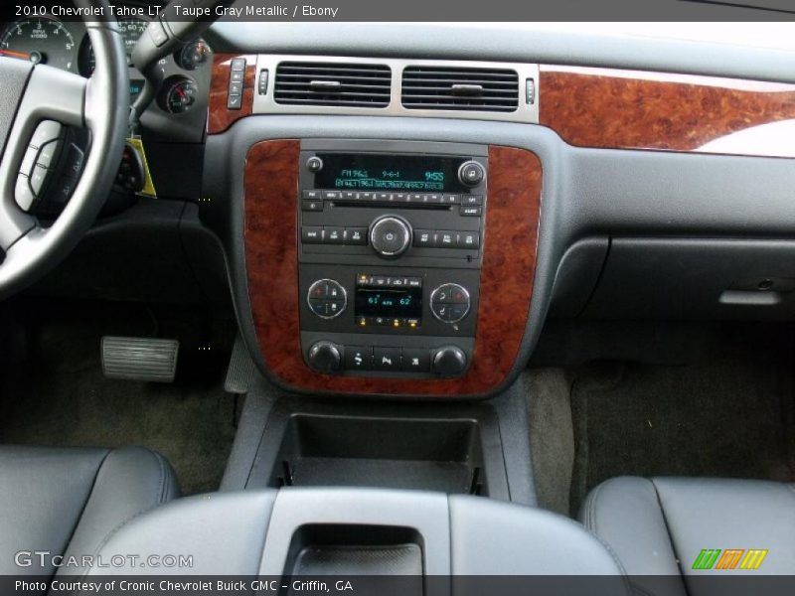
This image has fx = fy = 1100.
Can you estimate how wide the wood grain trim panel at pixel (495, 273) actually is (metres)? 0.298
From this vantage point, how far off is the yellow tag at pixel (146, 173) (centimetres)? 113.4
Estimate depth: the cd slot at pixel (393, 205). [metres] 1.114
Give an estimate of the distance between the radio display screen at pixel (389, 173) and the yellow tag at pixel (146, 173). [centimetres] 25.2
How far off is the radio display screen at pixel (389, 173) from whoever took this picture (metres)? 1.111
